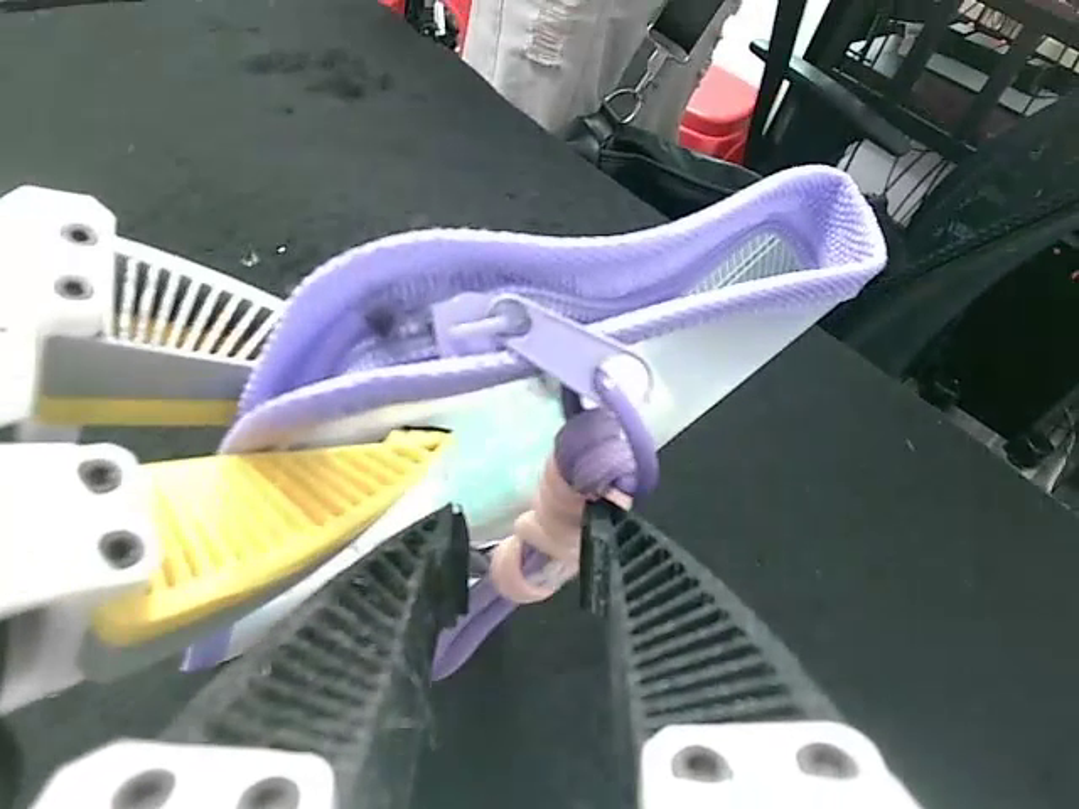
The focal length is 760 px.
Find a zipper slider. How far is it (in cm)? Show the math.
Location: (474, 321)
Endpoints: (431, 309), (652, 378)
Apparent size = √((652 − 431)² + (378 − 309)²) = 232 px
Real size ≈ 3.8 cm
Distance = focal length × real size ÷ apparent size = 760 × 3.8 ÷ 232 = 12.4 cm
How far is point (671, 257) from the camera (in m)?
0.137
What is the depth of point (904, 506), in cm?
39.0
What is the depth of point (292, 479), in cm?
13.0
